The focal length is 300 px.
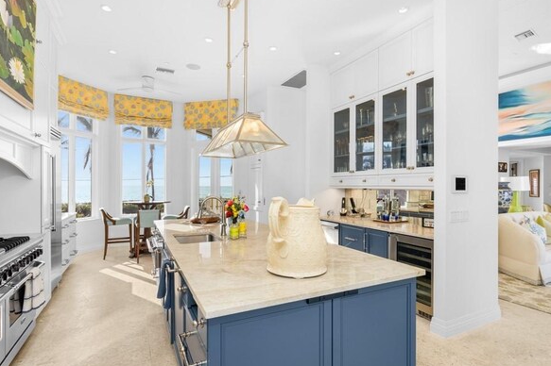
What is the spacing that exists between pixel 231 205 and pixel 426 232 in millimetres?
1946

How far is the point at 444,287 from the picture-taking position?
2.55 m

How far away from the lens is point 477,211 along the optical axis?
274 cm

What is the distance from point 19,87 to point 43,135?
797 millimetres

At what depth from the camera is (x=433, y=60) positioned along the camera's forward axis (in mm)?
3018

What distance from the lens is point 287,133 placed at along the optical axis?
565 centimetres

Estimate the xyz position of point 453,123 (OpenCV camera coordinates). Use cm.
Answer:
(154, -52, 260)

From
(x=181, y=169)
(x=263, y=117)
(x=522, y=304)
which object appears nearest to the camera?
(x=522, y=304)

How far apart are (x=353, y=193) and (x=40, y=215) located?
3900 millimetres

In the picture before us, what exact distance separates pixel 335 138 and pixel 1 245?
3.89 meters

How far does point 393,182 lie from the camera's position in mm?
3516

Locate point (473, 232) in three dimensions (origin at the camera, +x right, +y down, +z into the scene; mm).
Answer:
(1811, 453, 2715)

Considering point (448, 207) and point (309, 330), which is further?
point (448, 207)

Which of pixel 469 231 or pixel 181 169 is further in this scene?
pixel 181 169

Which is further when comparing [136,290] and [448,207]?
[136,290]

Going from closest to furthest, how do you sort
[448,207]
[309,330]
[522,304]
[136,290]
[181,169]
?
1. [309,330]
2. [448,207]
3. [522,304]
4. [136,290]
5. [181,169]

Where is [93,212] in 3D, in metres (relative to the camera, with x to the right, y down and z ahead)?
(-3.70, 0.61, 6.18)

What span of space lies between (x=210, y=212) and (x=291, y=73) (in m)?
2.74

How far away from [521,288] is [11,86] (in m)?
5.58

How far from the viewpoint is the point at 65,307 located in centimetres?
328

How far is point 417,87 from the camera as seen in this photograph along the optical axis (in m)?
3.24

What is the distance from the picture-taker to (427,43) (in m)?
3.12

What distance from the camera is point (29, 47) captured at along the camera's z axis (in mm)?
2591
